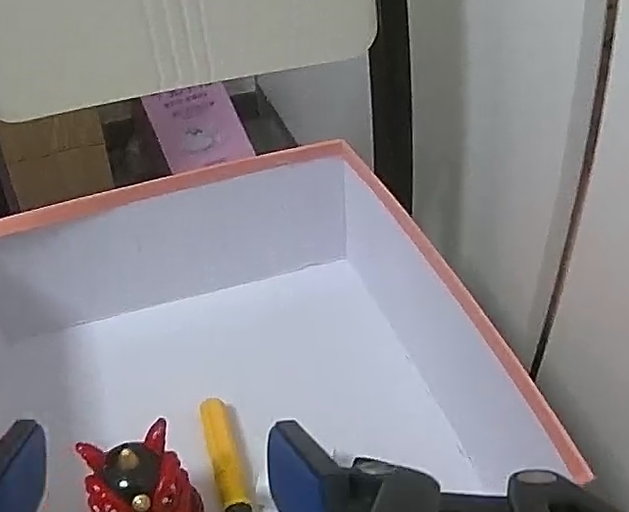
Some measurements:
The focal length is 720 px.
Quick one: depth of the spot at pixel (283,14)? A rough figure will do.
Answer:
497mm
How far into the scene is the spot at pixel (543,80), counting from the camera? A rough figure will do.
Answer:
475mm
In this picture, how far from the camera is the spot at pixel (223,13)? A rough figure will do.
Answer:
486mm
